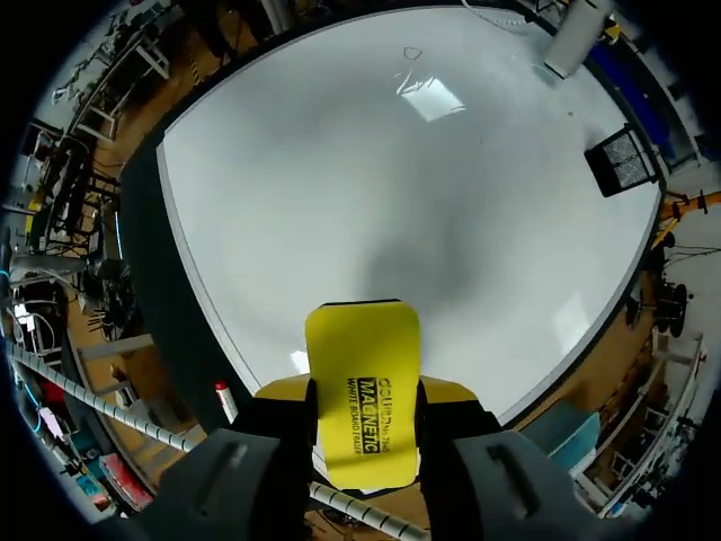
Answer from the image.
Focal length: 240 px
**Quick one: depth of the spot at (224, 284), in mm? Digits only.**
209

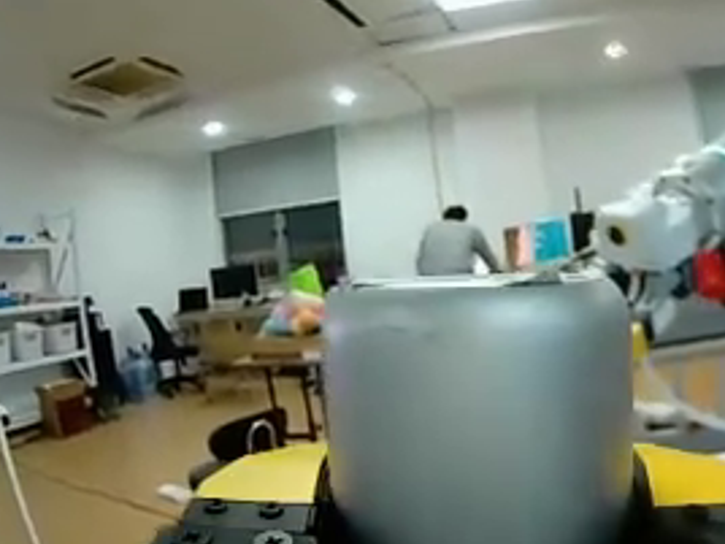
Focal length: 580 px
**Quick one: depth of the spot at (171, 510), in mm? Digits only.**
2530

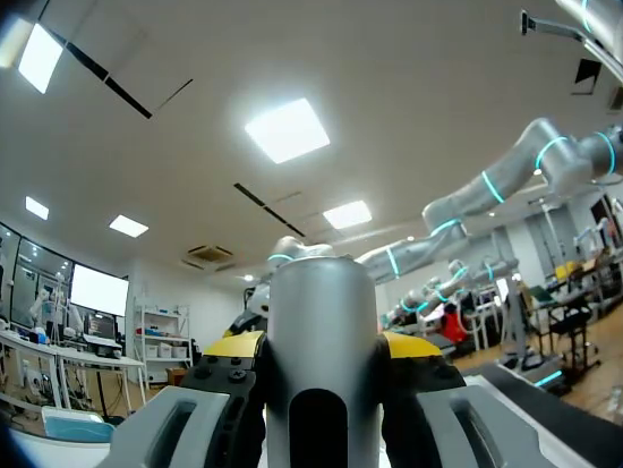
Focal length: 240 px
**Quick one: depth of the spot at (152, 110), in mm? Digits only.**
1506

